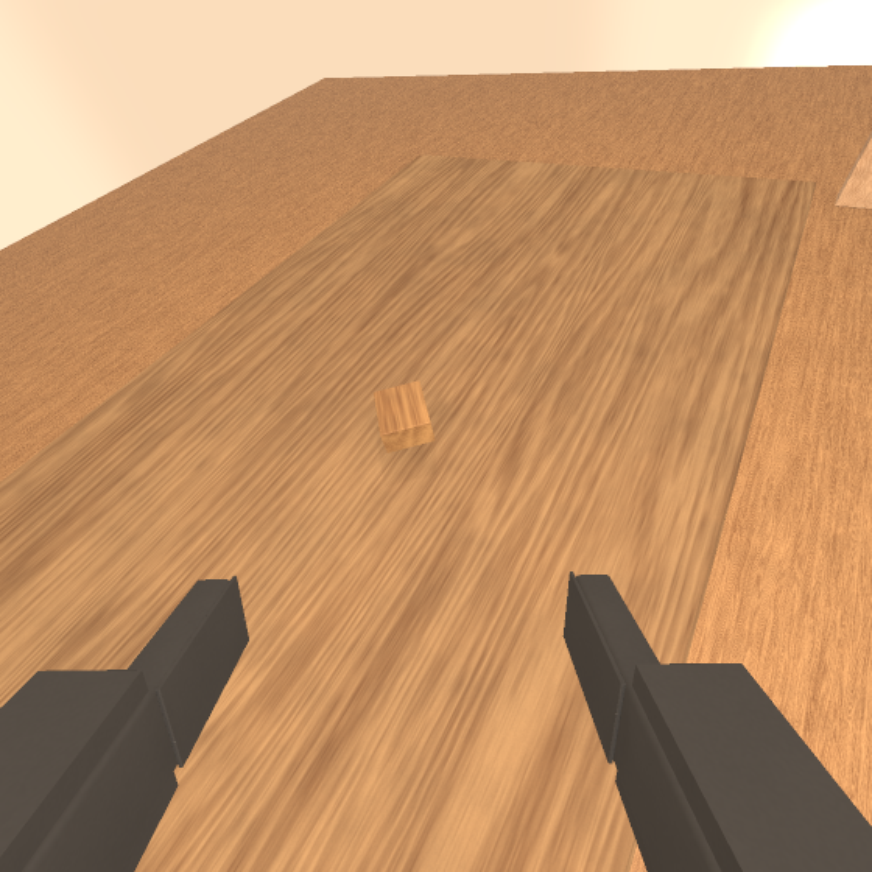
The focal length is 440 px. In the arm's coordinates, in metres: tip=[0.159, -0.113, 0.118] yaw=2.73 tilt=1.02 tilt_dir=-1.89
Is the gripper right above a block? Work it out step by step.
Block: pixel (402, 416)
Going straight down, the gripper lands at: (462, 692)
Gap right in the image ≈ -0.035 m
Gap up in the image ≈ 0.175 m
Image right, in the arm's axes = (cos(yaw), sin(yaw)) = (cos(2.73), sin(2.73)) = (-0.916, 0.400)
Image up, in the arm's axes = (-sin(yaw), cos(yaw)) = (-0.400, -0.916)
Move = gap right × image right + gap up × image up = -0.035 × (-0.916, 0.400) + 0.175 × (-0.400, -0.916) = (-0.038, -0.174) m
New position = tip + move = (0.159, -0.113) + (-0.038, -0.174) = (0.121, -0.287) m
Length of the move = √((-0.038)² + (-0.174)²) = 0.178 m
Lined up (within 0.02 m)? 0.178 ≥ 0.02, so no
